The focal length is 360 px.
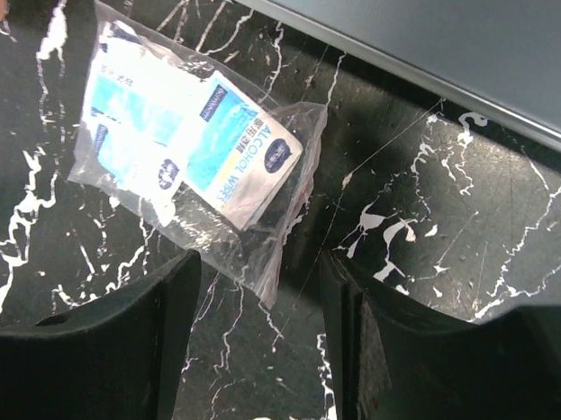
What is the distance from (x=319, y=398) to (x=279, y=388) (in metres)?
0.02

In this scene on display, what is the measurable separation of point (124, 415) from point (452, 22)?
0.362 ft

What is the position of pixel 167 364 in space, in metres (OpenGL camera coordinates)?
(-0.031, -0.043, -0.097)

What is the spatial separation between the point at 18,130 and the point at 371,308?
8.36 inches

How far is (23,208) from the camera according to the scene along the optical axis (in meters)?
0.21

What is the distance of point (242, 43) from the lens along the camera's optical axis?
5.72 inches

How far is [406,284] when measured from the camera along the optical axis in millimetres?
149

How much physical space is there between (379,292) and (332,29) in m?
0.07

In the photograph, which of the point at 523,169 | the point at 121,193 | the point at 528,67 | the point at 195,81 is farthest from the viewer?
the point at 121,193

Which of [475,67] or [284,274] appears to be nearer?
[475,67]

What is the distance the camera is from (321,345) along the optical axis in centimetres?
16.9

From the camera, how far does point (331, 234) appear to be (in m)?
0.15

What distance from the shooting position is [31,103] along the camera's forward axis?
18.7cm

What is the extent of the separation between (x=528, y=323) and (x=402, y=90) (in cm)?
11.3

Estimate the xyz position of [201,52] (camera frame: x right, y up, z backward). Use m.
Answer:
(-0.034, 0.068, -0.152)

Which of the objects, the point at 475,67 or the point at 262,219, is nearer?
the point at 475,67

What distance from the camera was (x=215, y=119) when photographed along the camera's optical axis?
0.15m

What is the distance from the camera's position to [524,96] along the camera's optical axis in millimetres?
74

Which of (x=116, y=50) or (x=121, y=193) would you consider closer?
(x=116, y=50)

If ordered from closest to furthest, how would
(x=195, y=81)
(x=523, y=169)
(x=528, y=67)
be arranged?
1. (x=528, y=67)
2. (x=523, y=169)
3. (x=195, y=81)

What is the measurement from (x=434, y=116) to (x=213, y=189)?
3.73 inches

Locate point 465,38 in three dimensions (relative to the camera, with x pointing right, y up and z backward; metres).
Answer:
(0.040, 0.037, -0.077)

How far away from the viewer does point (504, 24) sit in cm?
7.5
